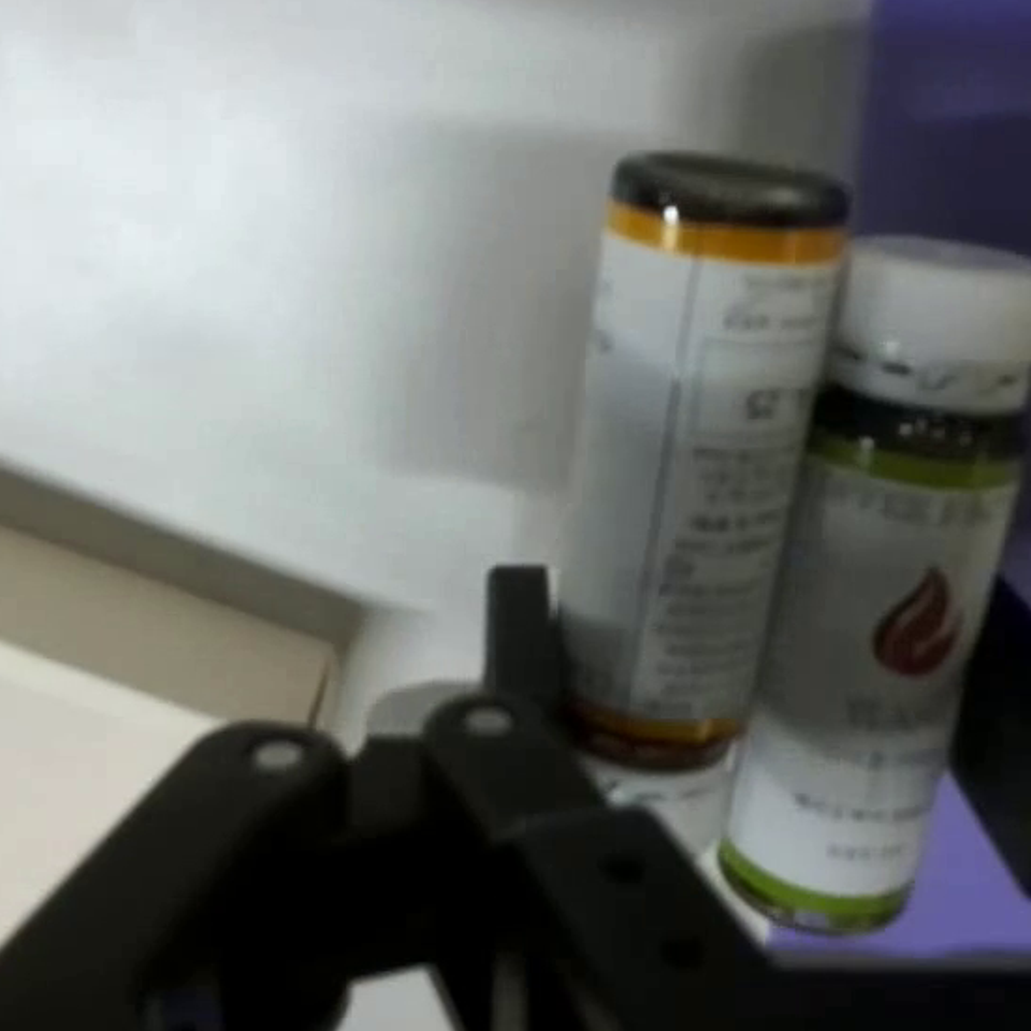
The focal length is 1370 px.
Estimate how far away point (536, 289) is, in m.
0.18
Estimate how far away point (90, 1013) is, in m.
0.09
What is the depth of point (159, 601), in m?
0.20
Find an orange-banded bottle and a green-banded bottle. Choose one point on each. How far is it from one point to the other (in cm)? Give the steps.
Orange-banded bottle: at (700, 455), depth ≈ 13.8 cm
Green-banded bottle: at (887, 605), depth ≈ 14.6 cm
Gap in the image plane ≈ 2.6 cm
Depth gap = 14.6 − 13.8 = 0.8 cm
Straight-line distance = √(gap in the image plane² + depth gap²) = √(2.6² + 0.8²) = 2.7 cm
